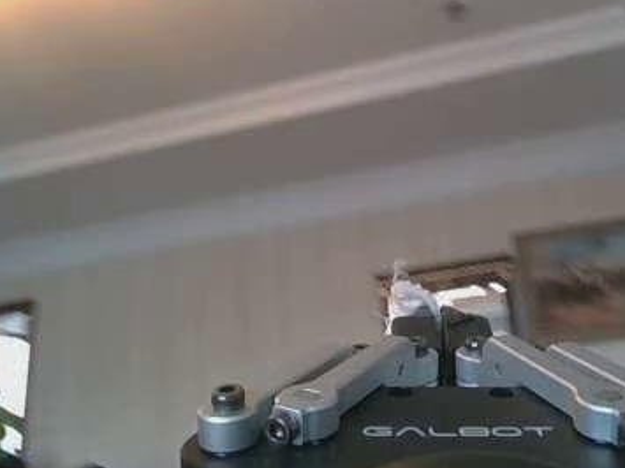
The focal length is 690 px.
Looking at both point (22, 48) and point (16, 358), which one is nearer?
point (22, 48)

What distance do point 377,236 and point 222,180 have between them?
94.4 cm

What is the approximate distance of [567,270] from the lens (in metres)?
3.54

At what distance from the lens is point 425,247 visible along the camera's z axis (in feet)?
12.72

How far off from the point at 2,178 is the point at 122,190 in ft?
2.00

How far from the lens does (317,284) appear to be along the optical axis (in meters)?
4.08

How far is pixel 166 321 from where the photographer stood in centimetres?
442.1

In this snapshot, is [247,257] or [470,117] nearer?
[470,117]

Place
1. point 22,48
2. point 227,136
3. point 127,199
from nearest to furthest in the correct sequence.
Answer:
point 22,48
point 227,136
point 127,199

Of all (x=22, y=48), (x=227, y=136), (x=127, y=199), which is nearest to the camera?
(x=22, y=48)

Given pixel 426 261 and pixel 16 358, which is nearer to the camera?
pixel 426 261

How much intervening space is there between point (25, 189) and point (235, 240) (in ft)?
3.91

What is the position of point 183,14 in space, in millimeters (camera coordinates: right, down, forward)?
(-486, -839, 2638)

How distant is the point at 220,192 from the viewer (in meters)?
4.22

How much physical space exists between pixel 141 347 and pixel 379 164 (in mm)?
1856

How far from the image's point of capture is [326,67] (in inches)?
120.51

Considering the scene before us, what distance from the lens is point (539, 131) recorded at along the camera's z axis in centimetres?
358.4

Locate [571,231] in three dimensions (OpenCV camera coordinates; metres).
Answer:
(1.388, -0.010, 3.569)

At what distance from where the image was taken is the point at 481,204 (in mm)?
3797

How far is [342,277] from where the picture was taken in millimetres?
4030

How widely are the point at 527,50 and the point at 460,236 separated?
1.27 metres

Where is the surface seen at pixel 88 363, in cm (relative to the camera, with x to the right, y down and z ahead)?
(-136.9, 79.3, 457.3)

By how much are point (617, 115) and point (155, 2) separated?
235.4 centimetres
